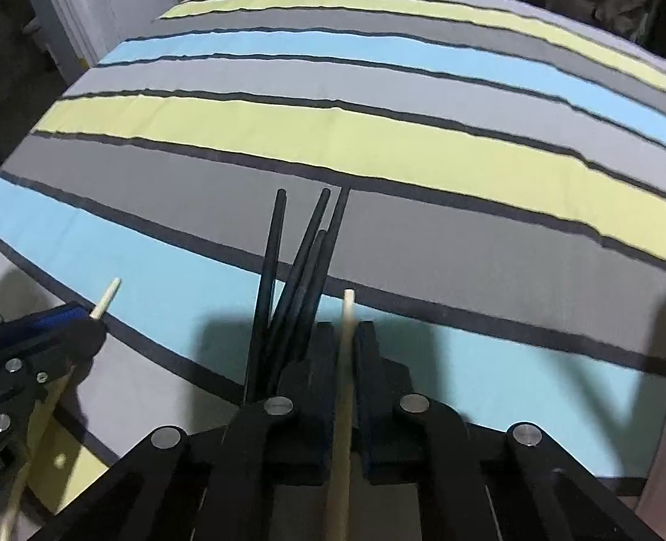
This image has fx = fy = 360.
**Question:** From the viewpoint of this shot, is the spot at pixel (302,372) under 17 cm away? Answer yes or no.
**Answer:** yes

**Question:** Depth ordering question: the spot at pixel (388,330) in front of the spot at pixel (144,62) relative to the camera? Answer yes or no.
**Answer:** yes

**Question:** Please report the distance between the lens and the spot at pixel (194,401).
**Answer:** Roughly 12.2 cm from the viewpoint.

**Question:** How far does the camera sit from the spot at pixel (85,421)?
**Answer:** The depth is 11.9 cm.

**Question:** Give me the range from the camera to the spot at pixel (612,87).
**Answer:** Roughly 18.8 cm.

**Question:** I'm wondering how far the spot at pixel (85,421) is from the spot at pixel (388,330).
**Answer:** ~13.3 cm

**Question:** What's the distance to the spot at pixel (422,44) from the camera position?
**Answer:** 22.0 cm.

